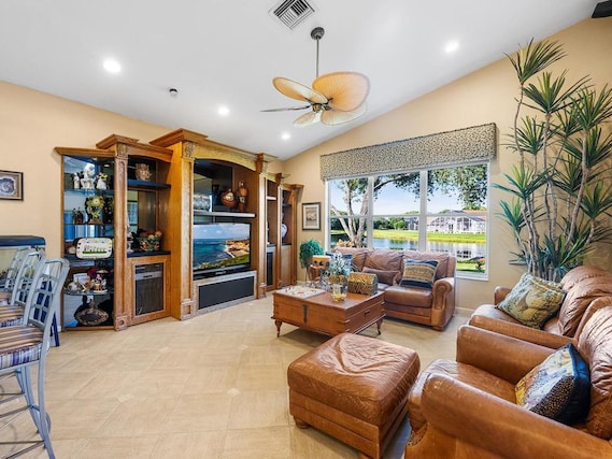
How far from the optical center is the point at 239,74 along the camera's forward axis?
341 cm

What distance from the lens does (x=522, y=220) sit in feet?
12.0

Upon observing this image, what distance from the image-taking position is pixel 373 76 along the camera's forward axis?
3.89 m

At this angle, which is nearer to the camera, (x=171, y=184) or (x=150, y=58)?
(x=150, y=58)

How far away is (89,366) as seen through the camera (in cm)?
254

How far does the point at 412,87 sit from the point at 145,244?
4418 millimetres

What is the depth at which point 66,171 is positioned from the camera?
3.37 metres

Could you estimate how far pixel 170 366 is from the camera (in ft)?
8.53

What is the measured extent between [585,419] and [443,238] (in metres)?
3.77

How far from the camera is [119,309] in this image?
134 inches

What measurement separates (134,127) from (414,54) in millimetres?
3798

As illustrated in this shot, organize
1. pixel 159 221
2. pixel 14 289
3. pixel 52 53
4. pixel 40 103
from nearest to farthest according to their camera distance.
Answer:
pixel 14 289 < pixel 52 53 < pixel 40 103 < pixel 159 221

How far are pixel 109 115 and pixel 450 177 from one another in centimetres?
494

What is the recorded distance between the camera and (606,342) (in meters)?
1.23

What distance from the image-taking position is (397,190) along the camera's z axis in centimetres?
510

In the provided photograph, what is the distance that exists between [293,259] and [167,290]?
276 cm

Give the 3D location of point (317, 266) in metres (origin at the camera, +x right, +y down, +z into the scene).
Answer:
(0.15, 0.50, 3.97)

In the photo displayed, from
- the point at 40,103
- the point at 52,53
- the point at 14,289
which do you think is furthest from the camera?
the point at 40,103

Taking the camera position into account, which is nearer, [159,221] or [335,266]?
[335,266]

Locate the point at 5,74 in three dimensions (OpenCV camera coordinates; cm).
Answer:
(-308, -159, 282)

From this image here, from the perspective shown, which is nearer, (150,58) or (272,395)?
(272,395)

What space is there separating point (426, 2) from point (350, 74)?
141 centimetres

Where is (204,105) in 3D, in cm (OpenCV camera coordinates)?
(-138, -168, 387)
